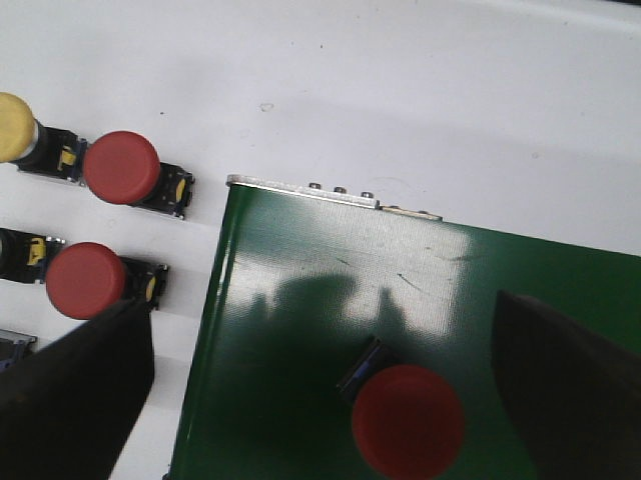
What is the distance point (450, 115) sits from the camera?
32.9 cm

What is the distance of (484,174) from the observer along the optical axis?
0.322 m

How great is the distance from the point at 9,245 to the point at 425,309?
22.4 cm

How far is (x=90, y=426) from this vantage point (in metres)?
0.077

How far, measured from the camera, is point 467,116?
1.077ft

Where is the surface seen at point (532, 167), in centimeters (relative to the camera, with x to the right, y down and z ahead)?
(13.7, -3.3, 32.2)

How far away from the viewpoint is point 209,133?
328 millimetres

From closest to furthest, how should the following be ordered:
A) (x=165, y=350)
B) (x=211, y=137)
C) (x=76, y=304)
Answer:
(x=76, y=304) → (x=165, y=350) → (x=211, y=137)

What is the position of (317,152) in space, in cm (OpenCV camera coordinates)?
(-0.2, -4.3, 32.6)

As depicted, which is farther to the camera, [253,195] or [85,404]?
[253,195]

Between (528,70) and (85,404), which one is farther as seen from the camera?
(528,70)

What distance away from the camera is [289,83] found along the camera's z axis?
33.3 cm

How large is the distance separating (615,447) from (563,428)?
0.011m

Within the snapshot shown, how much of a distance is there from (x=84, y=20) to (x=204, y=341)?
0.798ft

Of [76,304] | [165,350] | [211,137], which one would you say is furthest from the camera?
[211,137]

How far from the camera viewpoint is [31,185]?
31.9 cm

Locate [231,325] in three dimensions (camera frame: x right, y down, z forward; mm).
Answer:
(-44, 53, 242)

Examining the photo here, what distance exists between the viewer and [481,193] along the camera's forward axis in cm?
32.0

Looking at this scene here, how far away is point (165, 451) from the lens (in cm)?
30.0

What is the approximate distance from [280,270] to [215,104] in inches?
5.62

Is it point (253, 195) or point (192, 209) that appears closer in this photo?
point (253, 195)

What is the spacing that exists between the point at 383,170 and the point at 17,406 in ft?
0.916

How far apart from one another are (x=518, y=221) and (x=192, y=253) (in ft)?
0.687
